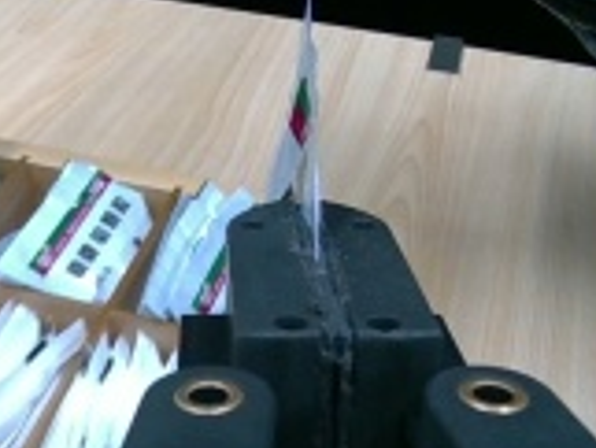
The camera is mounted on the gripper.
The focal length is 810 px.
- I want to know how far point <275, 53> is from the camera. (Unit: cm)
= 56.2
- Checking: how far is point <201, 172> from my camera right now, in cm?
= 45.7
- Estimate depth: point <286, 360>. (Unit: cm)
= 8.7
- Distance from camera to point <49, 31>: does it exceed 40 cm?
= Yes
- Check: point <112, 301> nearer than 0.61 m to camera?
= Yes
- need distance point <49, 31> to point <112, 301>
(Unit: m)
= 0.355
